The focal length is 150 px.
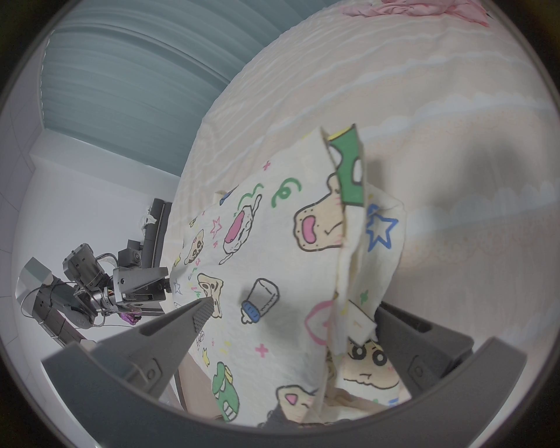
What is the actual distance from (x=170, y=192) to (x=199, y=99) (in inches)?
55.79

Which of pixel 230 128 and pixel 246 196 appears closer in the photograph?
pixel 246 196

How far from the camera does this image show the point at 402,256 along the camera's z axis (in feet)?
0.23

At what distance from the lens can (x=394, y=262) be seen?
0.233 ft

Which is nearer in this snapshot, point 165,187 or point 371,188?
point 371,188

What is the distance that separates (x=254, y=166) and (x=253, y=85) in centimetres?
37.8

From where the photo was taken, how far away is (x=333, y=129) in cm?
12.4

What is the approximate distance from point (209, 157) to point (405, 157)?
1.532 feet

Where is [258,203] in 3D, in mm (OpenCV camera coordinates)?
(-14, -14, 101)

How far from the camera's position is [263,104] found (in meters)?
0.25

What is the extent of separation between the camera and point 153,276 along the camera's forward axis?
0.14m

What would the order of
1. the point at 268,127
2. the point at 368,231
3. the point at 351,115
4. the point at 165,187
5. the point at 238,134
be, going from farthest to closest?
the point at 165,187 → the point at 238,134 → the point at 268,127 → the point at 351,115 → the point at 368,231

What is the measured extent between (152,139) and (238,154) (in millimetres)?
1981

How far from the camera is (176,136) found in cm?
135.8

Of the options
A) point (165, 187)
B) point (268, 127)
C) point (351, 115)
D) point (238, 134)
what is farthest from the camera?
point (165, 187)

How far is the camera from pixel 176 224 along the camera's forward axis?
20.63 inches

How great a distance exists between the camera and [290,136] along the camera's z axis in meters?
0.17

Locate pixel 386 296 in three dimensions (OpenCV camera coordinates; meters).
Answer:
(0.061, 0.041, 0.070)

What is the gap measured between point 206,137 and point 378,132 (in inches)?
27.53

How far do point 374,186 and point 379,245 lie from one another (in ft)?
0.12

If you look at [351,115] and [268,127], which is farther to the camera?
[268,127]

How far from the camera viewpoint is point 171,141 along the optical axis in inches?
55.65

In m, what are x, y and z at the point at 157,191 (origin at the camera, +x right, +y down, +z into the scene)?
(-1.748, -0.474, 1.763)
